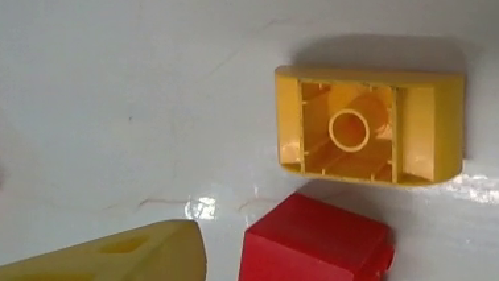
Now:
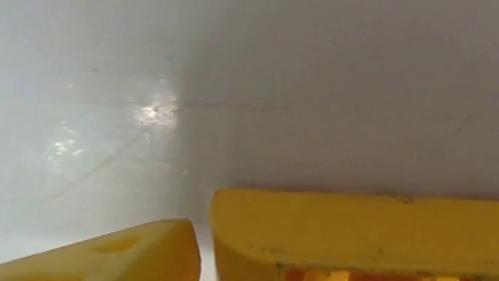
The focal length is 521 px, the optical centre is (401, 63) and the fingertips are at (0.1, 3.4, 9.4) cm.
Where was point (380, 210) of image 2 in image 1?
[360, 69]
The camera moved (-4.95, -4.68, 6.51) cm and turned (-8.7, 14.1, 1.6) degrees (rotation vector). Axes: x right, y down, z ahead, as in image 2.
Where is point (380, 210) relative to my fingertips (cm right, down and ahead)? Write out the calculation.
Match in image 1: (360, 69)
Lens distortion: small
Corrected for the turn = (360, 69) rotated by (8.7, -14.1, -1.6) degrees = (223, -10)
Shift in y = -10 − 210 = -220 px
Pixels from centre = -10 − 63 = -73 px
Depth = (focal length × move down − pixels from centre × move ahead) / shift = (521 × (-4.68) − (-73) × 6.51) / (-220) = (-2438.28 − (-475.23)) / (-220) = -1963.05 / (-220) = 8.9 cm
Right of the camera = (x − centre x) × depth / focal length = (380 − 401) × 8.9 / 521 = -0.4 cm
Down from the camera = (y − centre y) × depth / focal length = (210 − 63) × 8.9 / 521 = 2.5 cm
Offset = (right, down, depth) − fingertips = (-0.4, 2.5, 8.9) − (0.1, 3.4, 9.4) = (-0.5, -0.9, -0.5) cm
Would closing now pinch that exact spot? yes
